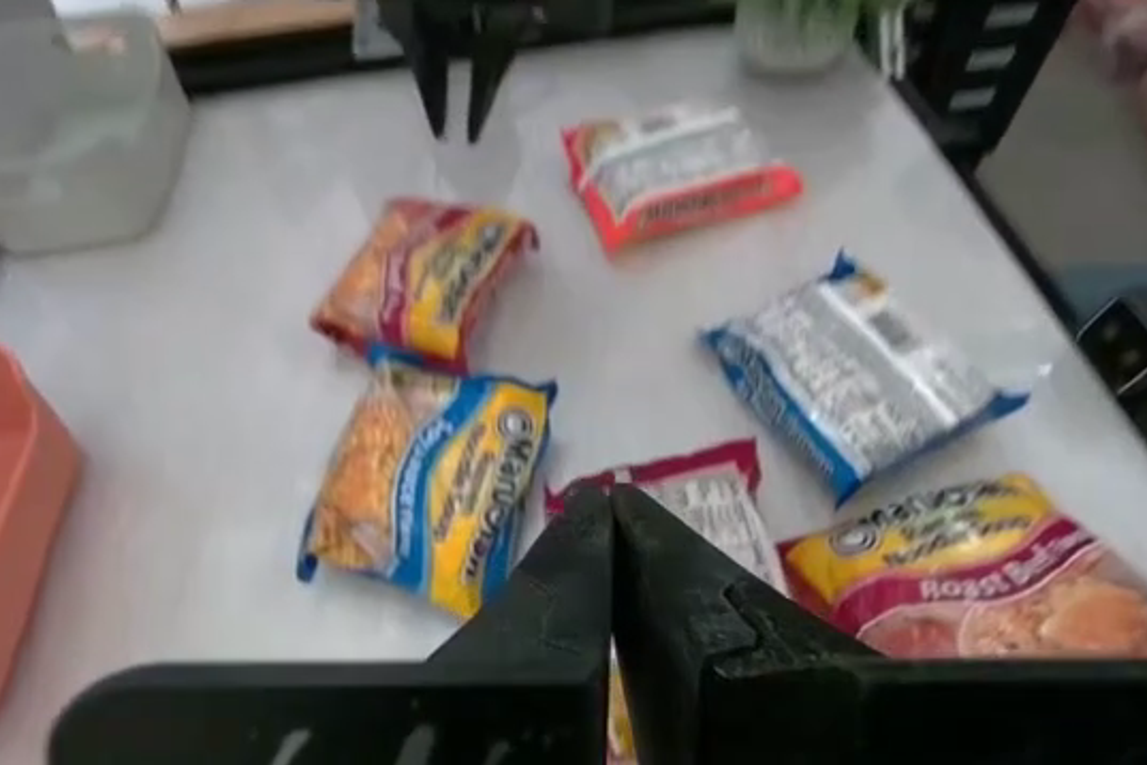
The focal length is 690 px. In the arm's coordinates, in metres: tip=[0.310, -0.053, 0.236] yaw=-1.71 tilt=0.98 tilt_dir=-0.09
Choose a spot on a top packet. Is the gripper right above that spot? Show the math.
Top packet: pixel (671, 167)
Where the gripper would land: (615, 756)
Offset right in the picture ~ 0.055 m
Offset up in the picture ~ 0.349 m
Picture right, in the arm's axes = (cos(yaw), sin(yaw)) = (cos(-1.71), sin(-1.71)) = (-0.139, -0.990)
Picture up, in the arm's axes = (-sin(yaw), cos(yaw)) = (0.990, -0.139)
Move = offset right * picture right + offset up * picture up = 0.055 * (-0.139, -0.990) + 0.349 * (0.990, -0.139) = (0.338, -0.103) m
Target = tip + move = (0.310, -0.053) + (0.338, -0.103) = (0.648, -0.156) m
Distance to move = sqrt(0.338**2 + (-0.103)**2) = 0.353 m
Lined up (within 0.02 m)? 0.353 >= 0.02, so no
